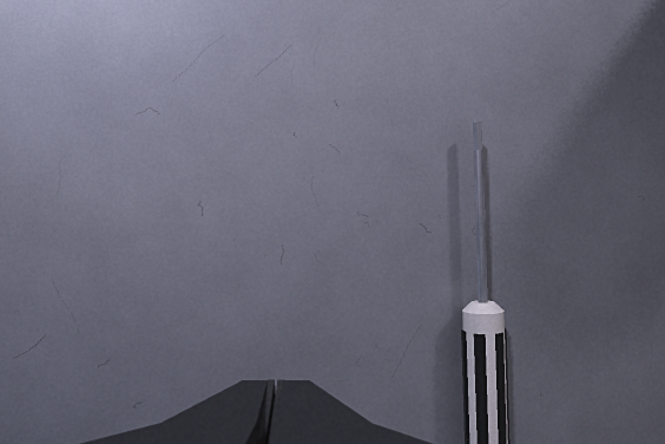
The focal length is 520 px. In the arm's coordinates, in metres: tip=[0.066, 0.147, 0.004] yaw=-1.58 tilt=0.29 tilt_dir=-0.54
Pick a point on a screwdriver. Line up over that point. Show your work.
Screwdriver: pixel (485, 360)
Where the gripper would land: (264, 336)
Gap right in the image ≈ 0.075 m
Gap up in the image ≈ -0.007 m
Image right, in the arm's axes = (cos(yaw), sin(yaw)) = (cos(-1.58), sin(-1.58)) = (-0.009, -1.000)
Image up, in the arm's axes = (-sin(yaw), cos(yaw)) = (1.000, -0.009)
Move = gap right × image right + gap up × image up = 0.075 × (-0.009, -1.000) + (-0.007) × (1.000, -0.009) = (-0.008, -0.075) m
Target = tip + move = (0.066, 0.147) + (-0.008, -0.075) = (0.058, 0.072) m
Length of the move = √((-0.008)² + (-0.075)²) = 0.075 m
Lined up before moving (within 0.02 m)? 0.075 ≥ 0.02, so no
